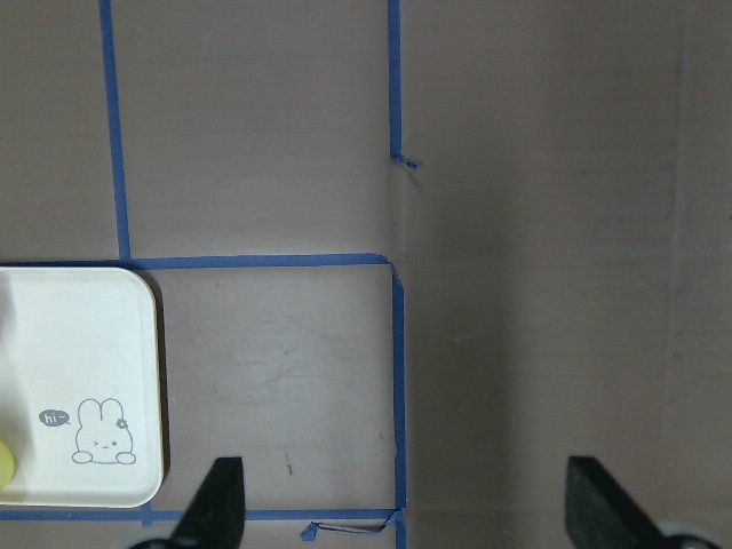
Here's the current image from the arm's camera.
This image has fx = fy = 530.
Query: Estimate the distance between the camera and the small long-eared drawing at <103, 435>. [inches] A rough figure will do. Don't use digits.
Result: nineteen inches
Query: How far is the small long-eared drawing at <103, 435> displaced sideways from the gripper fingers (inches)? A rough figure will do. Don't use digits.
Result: ten inches left
